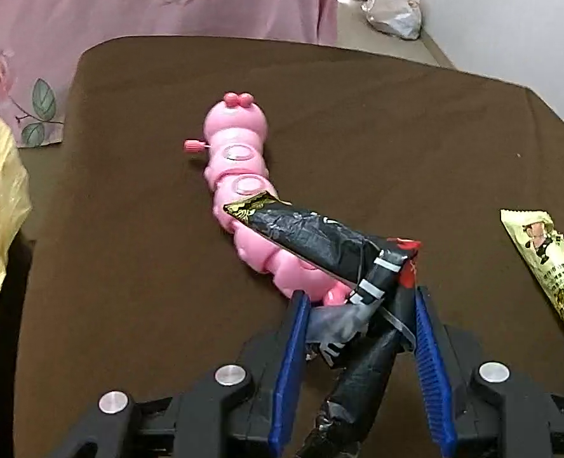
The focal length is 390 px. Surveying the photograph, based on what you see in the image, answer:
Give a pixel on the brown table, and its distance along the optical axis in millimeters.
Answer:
(425, 134), 301 millimeters

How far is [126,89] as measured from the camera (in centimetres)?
27.8

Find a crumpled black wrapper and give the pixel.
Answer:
[342,311]

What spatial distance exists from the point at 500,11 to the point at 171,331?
1418 mm

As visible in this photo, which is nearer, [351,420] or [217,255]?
[351,420]

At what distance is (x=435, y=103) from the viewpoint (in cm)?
34.3

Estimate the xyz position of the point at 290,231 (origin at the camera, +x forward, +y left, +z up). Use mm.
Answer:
(138, -3, -1)

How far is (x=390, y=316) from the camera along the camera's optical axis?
4.27 inches

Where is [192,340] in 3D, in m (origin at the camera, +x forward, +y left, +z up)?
(0.163, 0.040, -0.048)

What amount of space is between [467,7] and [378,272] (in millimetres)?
1597

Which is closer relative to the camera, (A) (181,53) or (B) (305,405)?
(B) (305,405)

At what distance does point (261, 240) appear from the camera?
0.584ft

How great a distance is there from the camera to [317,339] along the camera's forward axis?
11.2cm

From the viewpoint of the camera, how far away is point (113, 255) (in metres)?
0.18

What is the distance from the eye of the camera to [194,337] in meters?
0.16

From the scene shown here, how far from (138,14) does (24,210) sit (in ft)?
1.05

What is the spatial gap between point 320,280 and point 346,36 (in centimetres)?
165.5

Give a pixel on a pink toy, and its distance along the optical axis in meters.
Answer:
[248, 183], 0.196 meters

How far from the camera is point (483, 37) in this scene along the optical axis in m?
1.17

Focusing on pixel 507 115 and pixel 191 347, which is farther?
pixel 507 115
